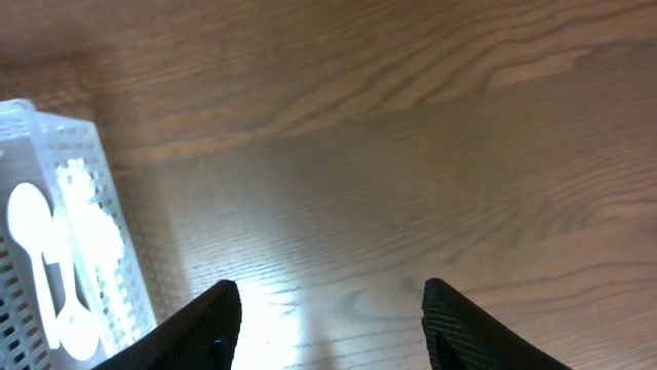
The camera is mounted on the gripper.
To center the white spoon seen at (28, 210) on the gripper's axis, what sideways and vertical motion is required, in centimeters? 28.8 cm to the left, 8.4 cm down
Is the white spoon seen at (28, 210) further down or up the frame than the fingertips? up
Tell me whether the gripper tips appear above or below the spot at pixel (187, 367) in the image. above
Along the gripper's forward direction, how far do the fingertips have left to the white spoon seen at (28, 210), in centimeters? 20.4 cm
